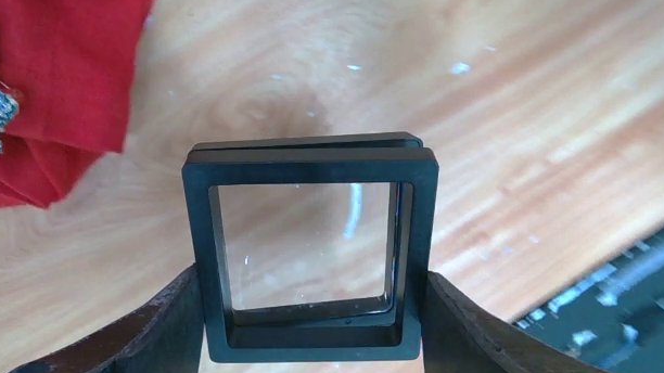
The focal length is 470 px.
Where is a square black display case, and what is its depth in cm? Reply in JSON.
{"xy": [365, 329], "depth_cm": 15.4}
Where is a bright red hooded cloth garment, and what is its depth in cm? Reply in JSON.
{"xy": [64, 9], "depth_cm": 13.9}
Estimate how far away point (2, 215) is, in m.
0.172
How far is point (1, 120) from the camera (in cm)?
13.6
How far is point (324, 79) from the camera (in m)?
0.184
